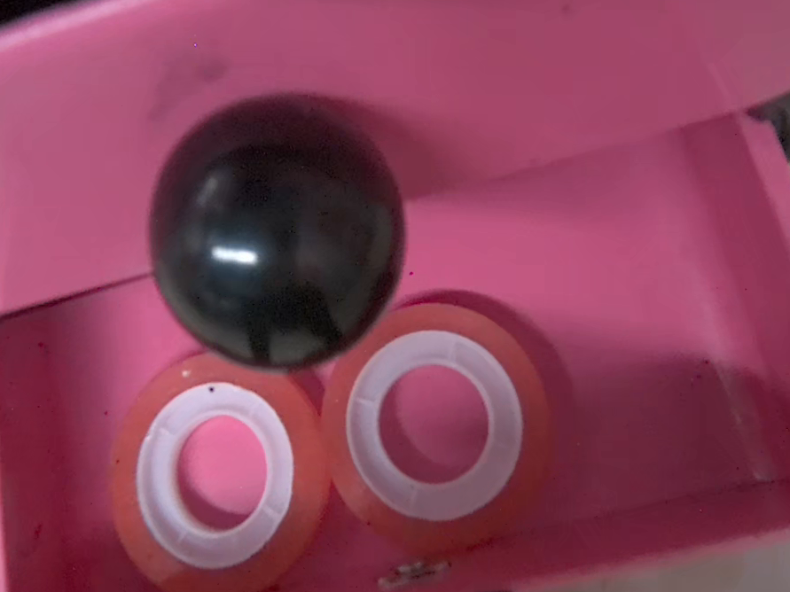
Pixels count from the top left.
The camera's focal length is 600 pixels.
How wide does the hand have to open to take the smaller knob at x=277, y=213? approx. 2.8 cm
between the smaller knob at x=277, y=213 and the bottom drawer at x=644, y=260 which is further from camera the bottom drawer
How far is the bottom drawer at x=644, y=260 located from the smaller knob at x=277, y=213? approx. 9.5 cm
